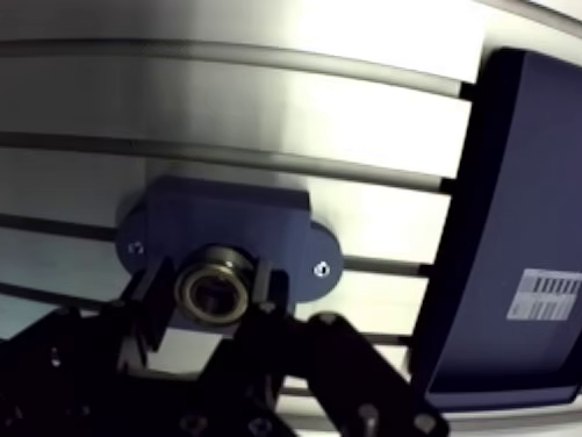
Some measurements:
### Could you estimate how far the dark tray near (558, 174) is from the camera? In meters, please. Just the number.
0.210

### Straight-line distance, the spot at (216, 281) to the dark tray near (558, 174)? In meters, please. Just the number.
0.185

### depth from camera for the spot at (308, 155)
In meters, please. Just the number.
0.212

